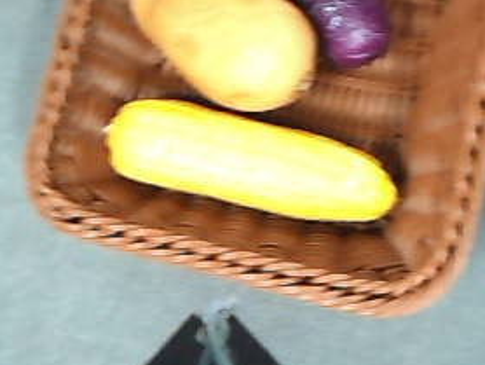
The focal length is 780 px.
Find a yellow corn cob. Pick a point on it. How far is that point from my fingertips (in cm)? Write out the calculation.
Where the fingertips would meet: pixel (220, 331), depth: about 13.4 cm
Yellow corn cob: pixel (178, 145), depth: about 34.4 cm
Forward = object depth - fingertip depth = 34.4 - 13.4 = 21.0 cm
Right of the fingertips: about -1.9 cm
Down from the fingertips: about -4.0 cm
Distance = sqrt(forward^2 + right^2 + down^2) = sqrt(21.0^2 + (-1.9)^2 + (-4.0)^2) = 21.5 cm
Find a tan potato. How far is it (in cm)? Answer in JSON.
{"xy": [229, 32], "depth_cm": 32.6}
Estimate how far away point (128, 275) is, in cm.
39.7
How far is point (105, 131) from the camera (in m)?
0.371
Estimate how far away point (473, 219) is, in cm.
30.7
